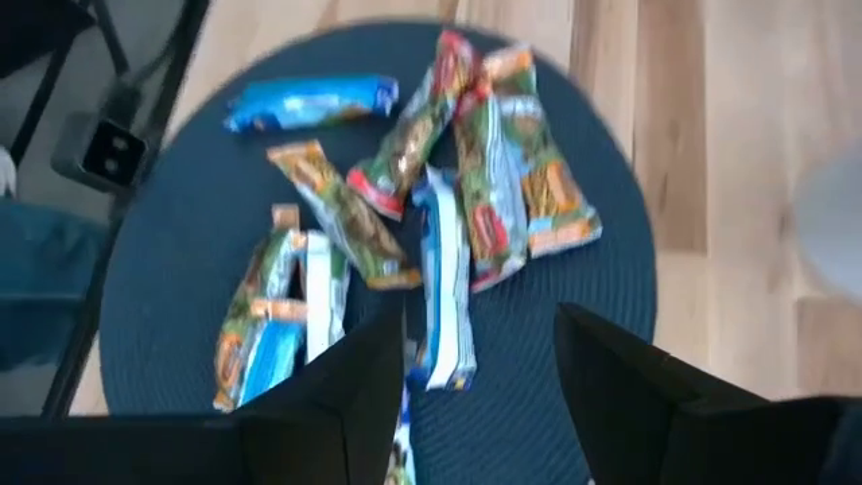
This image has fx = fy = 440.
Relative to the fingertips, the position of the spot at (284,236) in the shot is higher.
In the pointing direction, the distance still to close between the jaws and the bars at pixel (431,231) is 150 mm.
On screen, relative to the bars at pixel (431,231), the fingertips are lower.
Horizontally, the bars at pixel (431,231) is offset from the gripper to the left.
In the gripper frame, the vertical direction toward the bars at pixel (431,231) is down.
